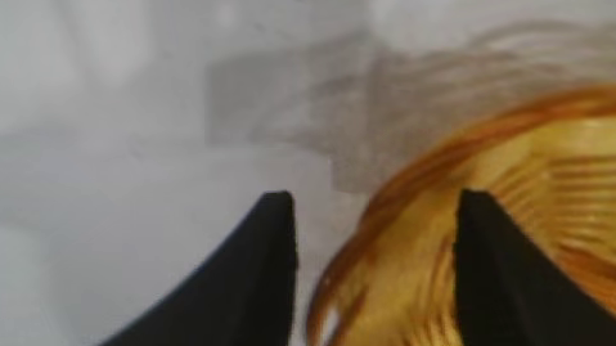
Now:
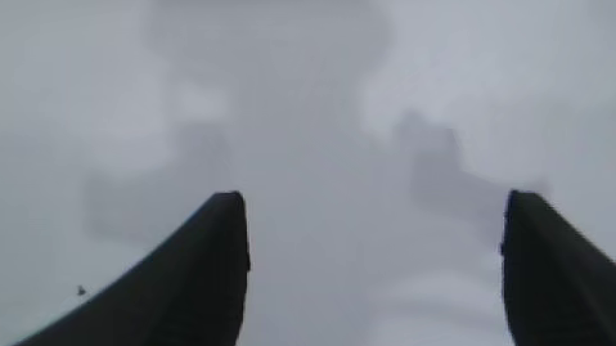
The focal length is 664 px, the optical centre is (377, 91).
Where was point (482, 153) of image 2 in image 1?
out of view
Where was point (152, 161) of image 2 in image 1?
out of view
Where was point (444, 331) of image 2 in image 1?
out of view
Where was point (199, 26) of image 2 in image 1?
out of view
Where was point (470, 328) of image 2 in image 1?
out of view
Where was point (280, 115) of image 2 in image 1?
out of view
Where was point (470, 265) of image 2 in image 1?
out of view
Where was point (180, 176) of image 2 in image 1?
out of view
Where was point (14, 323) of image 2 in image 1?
out of view
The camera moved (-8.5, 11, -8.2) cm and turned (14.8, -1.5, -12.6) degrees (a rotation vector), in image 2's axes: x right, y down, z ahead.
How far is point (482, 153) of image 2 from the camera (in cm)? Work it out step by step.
Same point in image 1: out of view, so can't triangulate
Estimated depth ≈ 22.5 cm
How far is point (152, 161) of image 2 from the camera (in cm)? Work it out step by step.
Same point in image 1: out of view, so can't triangulate
Estimated depth ≈ 22.5 cm
